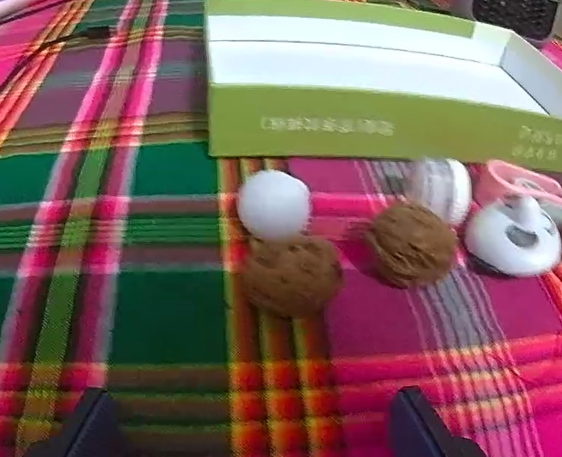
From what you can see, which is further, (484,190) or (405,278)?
(484,190)

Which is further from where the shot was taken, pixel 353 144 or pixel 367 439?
pixel 353 144

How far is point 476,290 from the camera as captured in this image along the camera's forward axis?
159 millimetres

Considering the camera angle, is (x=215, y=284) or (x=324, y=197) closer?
(x=215, y=284)

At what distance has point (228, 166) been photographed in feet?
0.65

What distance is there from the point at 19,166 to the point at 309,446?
0.17 m

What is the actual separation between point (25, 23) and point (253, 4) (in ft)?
0.71

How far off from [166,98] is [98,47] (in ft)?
0.34

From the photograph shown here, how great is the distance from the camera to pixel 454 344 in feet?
0.46

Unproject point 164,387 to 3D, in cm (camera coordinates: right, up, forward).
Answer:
(-3.3, -4.5, 12.2)

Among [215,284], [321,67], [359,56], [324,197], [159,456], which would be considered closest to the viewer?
[159,456]

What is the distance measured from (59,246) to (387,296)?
4.73 inches

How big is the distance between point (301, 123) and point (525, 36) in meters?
0.33

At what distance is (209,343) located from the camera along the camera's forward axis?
0.440 feet

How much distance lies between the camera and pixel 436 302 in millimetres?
154

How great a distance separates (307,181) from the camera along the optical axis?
195mm

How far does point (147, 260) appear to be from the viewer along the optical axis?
15.5 cm

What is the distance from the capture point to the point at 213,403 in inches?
4.71

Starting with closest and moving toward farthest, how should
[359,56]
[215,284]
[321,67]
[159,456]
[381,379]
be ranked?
[159,456]
[381,379]
[215,284]
[321,67]
[359,56]

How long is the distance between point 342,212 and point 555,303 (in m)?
0.10

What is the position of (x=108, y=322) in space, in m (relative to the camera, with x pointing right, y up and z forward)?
(-0.054, -0.029, 0.135)

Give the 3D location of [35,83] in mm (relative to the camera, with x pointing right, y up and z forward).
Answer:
(-152, 95, 250)

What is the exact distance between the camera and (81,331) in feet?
0.43
